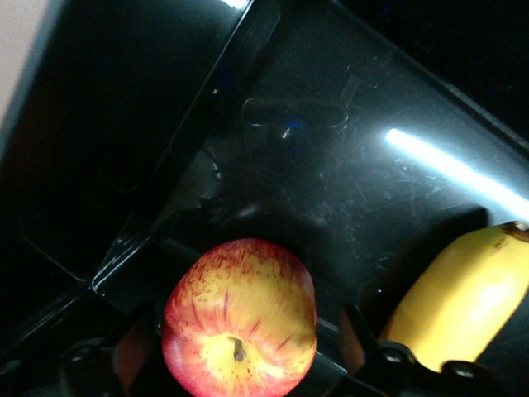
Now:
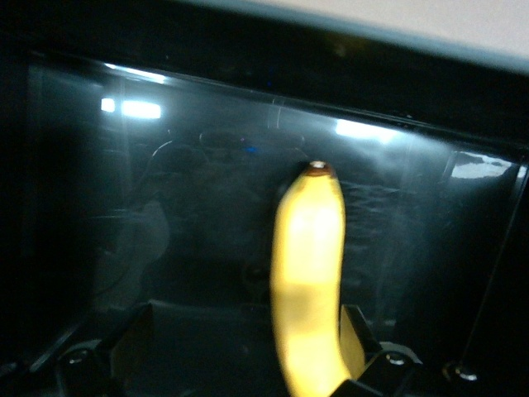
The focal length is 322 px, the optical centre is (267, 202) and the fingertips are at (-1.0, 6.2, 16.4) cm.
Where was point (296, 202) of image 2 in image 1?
[491, 259]
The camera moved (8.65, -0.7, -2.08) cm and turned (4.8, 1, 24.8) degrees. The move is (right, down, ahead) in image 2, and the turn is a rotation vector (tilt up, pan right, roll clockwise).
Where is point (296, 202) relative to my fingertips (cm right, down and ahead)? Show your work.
Same point in image 1: (491, 259)
Lens distortion: small
Corrected for the turn = (491, 259) rotated by (-4.8, -1, -24.8) degrees = (493, 187)
Disparity in x = 493 - 296 = 197 px
Pixels from centre = 493 - 267 = 226 px
Depth = (focal length · move right - pixels from centre · move ahead) / disparity = (322 · 8.65 - 226 · (-2.08)) / 197 = (2785.3 - (-470.08)) / 197 = 3255.38 / 197 = 16.5 cm
Right of the camera = (x - centre x) · depth / focal length = (296 - 267) · 16.5 / 322 = 1.5 cm
Down from the camera = (y - centre y) · depth / focal length = (202 - 202) · 16.5 / 322 = 0.0 cm
From the fingertips = (right, down, depth) - fingertips = (1.5, 0.0, 16.5) - (-1.0, 6.2, 16.4) = (2.5, -6.2, 0.1) cm
Would the fingertips close on that exact spot? no
